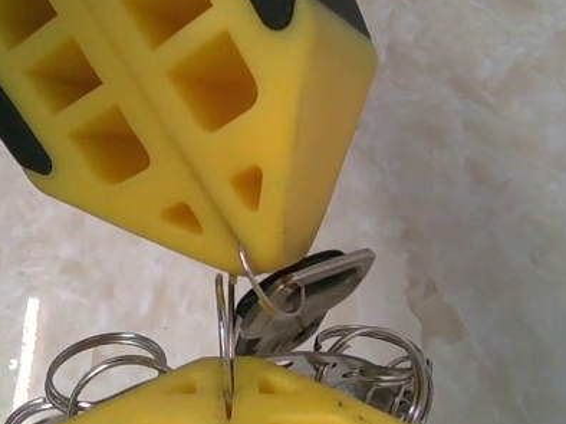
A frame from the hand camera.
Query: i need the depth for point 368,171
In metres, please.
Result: 0.393 m
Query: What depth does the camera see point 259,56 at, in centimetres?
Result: 6.8 cm
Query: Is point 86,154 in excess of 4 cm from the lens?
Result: yes
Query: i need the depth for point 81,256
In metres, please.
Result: 0.341 m
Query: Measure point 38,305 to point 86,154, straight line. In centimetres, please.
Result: 27.3 cm
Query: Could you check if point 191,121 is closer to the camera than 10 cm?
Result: yes
